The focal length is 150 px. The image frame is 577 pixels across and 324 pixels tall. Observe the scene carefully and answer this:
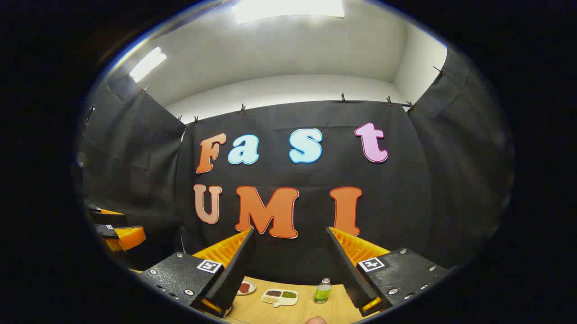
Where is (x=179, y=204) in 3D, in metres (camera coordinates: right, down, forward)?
(-0.693, 0.277, 0.671)

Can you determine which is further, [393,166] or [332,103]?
[332,103]

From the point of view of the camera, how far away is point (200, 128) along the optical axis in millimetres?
797

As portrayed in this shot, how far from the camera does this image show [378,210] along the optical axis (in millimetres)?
582

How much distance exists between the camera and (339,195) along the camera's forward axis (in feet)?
2.130

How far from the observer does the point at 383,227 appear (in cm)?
54.4

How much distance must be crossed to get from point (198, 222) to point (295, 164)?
710 millimetres

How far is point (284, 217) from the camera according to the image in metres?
0.665

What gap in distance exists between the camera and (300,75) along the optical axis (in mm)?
1395

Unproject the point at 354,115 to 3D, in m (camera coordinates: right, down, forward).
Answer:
(0.400, -0.348, 0.780)

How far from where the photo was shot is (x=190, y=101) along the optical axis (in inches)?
61.74

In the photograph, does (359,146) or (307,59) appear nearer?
(359,146)

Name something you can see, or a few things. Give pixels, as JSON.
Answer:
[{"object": "divided dish", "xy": [279, 296]}]

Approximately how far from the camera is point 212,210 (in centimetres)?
69.0

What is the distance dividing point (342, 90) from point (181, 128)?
5.028 ft

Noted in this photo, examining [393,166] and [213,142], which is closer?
[393,166]

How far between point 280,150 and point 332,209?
1.455 ft

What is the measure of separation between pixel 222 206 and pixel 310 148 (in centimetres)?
60.5
